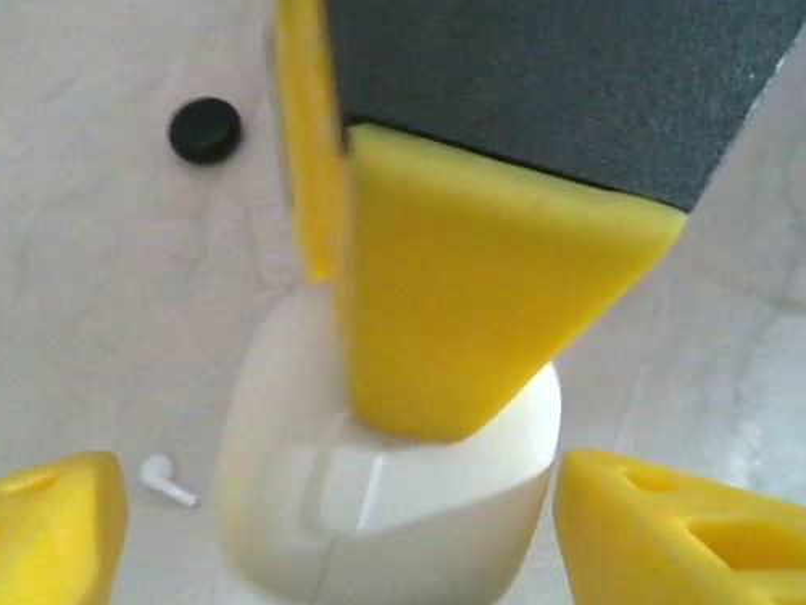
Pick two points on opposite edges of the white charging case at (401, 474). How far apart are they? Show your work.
Real size ≈ 4.3 cm
Edges: (227, 416), (537, 520)
Apparent size = sqrt((537 - 227)^2 + (520 - 416)^2) = 327 px
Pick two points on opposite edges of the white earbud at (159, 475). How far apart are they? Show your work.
Real size ≈ 2.7 cm
Edges: (148, 459), (179, 504)
Apparent size = sqrt((179 - 148)^2 + (504 - 459)^2) = 55 px
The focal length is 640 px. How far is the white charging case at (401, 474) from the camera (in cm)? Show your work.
Depth = focal length * real size / apparent size = 640 * 4.3 / 327 = 8.4 cm
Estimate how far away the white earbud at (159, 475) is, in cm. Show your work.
Depth = focal length * real size / apparent size = 640 * 2.7 / 55 = 31.4 cm
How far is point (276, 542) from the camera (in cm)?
7.8
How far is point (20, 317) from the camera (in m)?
0.37
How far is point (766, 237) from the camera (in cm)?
35.6
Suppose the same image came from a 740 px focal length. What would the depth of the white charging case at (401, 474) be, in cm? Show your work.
Depth = focal length * real size / apparent size = 740 * 4.3 / 327 = 9.7 cm
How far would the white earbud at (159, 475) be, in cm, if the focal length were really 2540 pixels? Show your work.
Depth = focal length * real size / apparent size = 2540 * 2.7 / 55 = 124.7 cm
